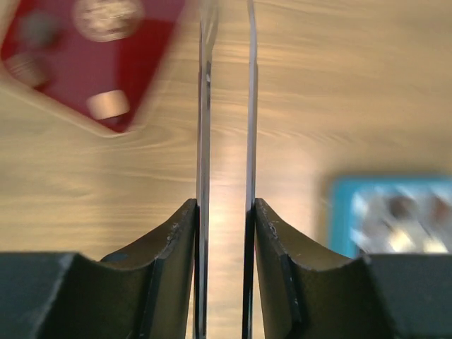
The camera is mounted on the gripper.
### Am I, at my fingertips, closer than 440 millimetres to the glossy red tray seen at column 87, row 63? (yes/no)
Yes.

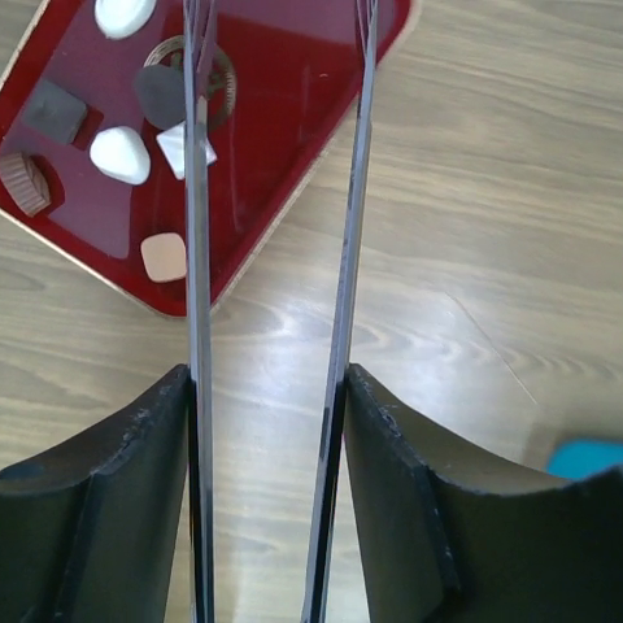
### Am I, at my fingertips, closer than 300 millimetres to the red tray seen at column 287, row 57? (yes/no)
Yes.

